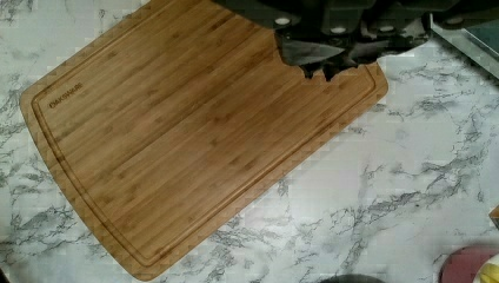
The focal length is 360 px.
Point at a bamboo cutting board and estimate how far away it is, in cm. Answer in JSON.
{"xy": [177, 136], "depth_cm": 46.0}
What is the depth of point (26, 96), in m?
0.474
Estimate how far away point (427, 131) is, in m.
0.476
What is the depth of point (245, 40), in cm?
48.2
